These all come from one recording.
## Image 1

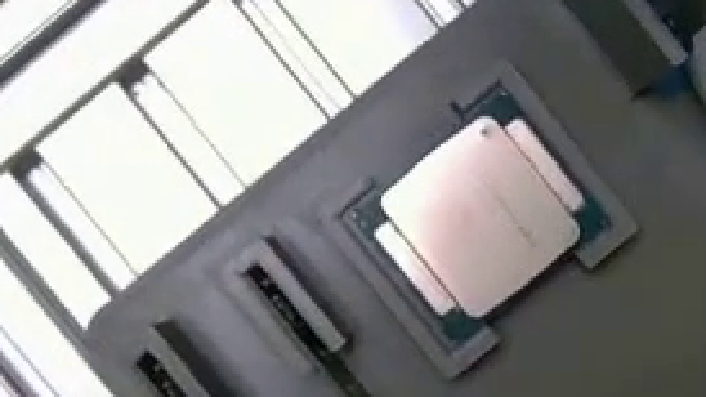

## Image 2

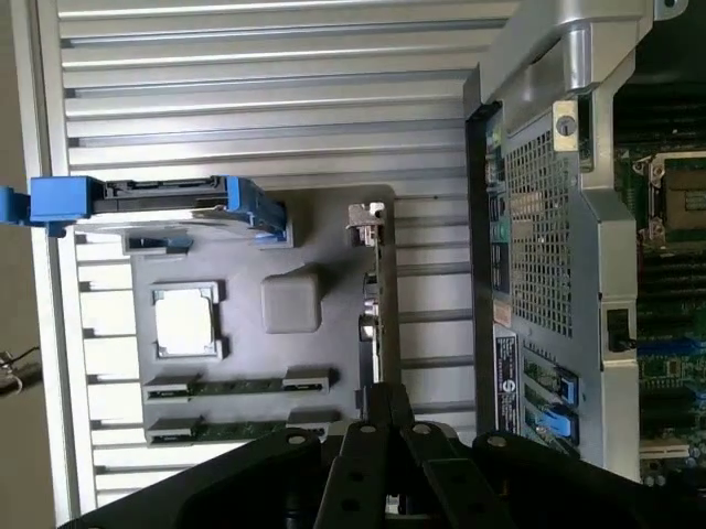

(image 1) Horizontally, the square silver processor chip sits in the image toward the right.
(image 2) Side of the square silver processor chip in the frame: left.
